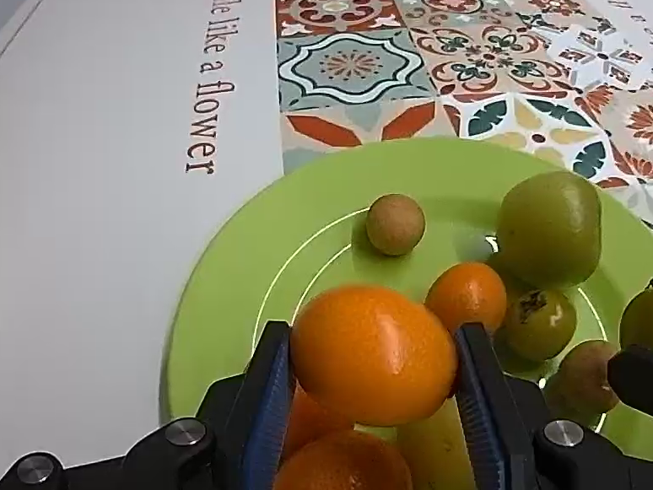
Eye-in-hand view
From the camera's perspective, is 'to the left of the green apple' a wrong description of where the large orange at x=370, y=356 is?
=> no
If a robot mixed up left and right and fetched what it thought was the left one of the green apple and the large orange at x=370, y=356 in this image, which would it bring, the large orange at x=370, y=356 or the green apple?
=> the green apple
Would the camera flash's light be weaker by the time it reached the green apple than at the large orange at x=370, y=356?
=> yes
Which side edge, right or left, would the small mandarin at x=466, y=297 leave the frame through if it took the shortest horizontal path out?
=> right
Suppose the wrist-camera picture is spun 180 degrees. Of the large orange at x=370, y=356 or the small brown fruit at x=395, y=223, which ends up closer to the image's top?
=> the large orange
